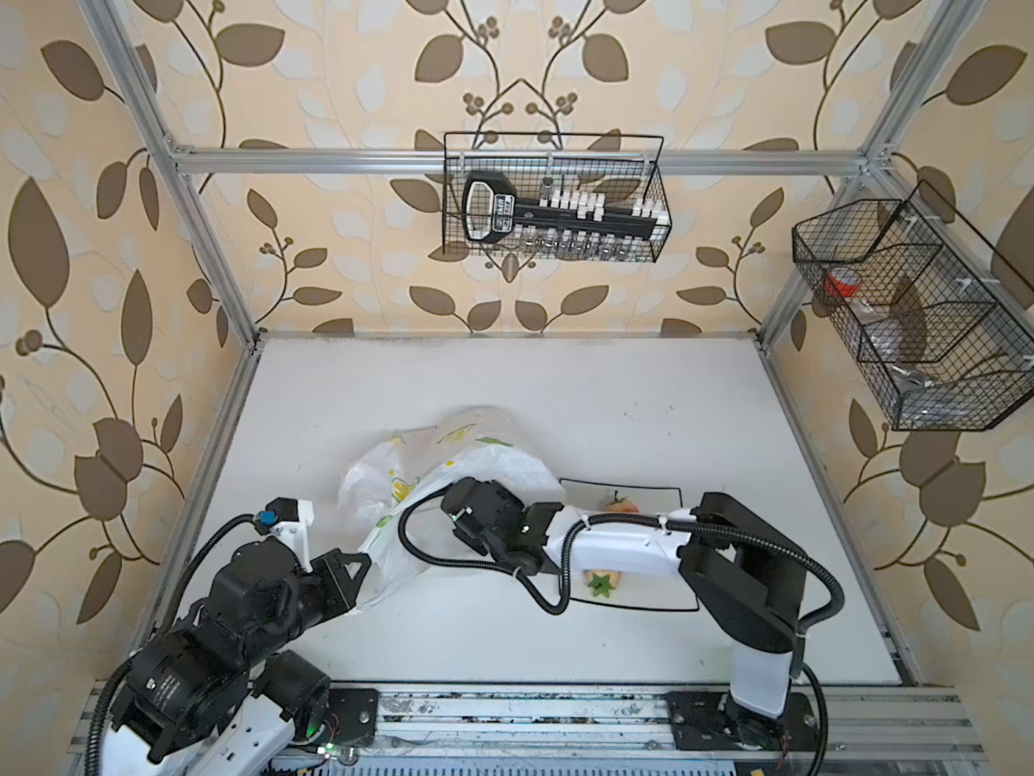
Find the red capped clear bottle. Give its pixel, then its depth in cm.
(846, 281), 89.5 cm
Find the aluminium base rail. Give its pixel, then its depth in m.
(417, 742), 0.740 m
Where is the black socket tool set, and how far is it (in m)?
(492, 213), 0.863 m
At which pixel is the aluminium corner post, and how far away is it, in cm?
(788, 303), 117.2 cm
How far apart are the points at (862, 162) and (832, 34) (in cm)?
22.8
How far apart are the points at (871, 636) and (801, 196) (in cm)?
75.6
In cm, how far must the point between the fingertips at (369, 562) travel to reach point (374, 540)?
2.8
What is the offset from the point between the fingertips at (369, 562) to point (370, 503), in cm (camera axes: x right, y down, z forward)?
-1.9, -5.4, 10.3
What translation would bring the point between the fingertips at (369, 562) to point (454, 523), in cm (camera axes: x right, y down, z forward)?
10.8, -5.1, -0.3
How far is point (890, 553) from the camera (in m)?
0.895
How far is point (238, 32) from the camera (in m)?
0.808
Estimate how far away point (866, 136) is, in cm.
90.1
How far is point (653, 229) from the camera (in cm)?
85.7
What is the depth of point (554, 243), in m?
0.901
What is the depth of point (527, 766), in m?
0.719
